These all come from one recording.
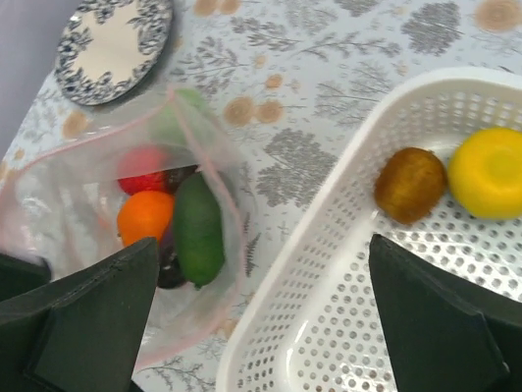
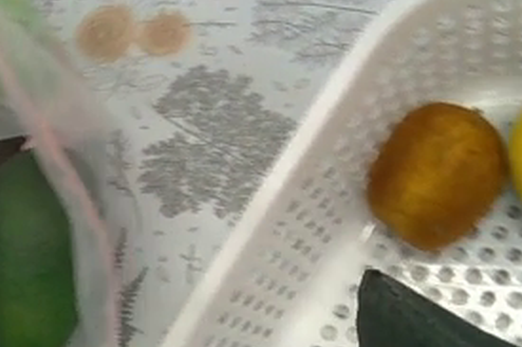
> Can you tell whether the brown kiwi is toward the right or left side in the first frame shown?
Right
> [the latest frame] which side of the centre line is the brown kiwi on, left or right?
Right
